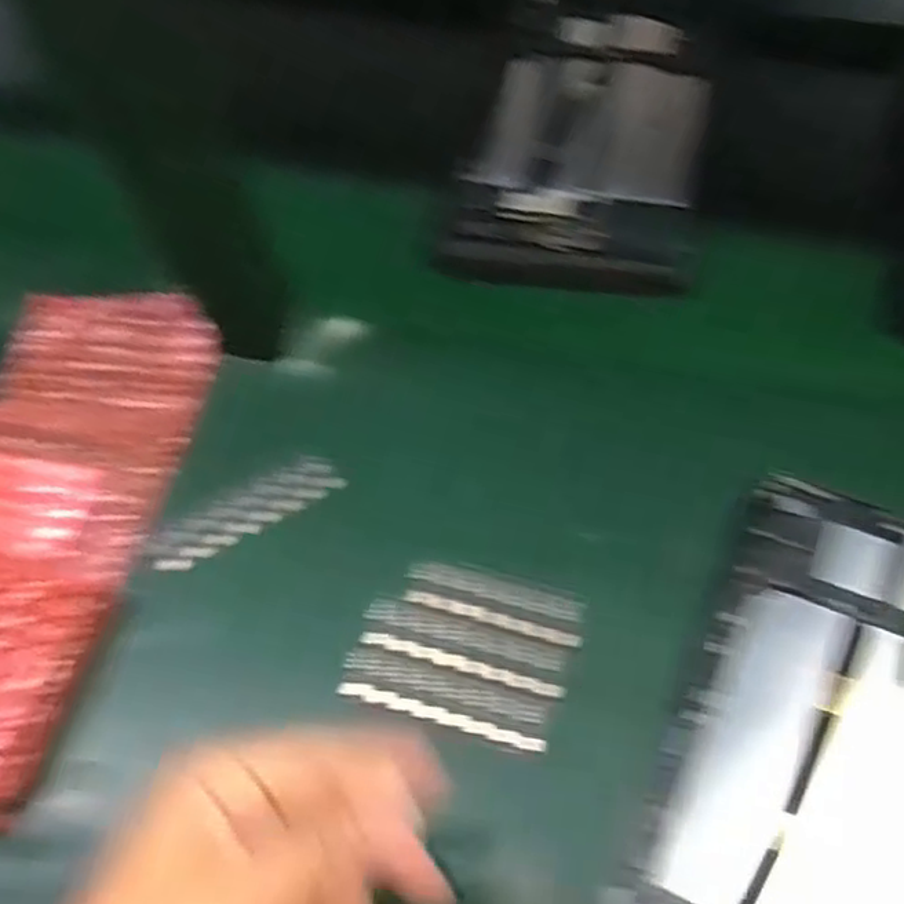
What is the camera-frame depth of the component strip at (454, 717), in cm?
40.9
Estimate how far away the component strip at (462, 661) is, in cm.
42.4
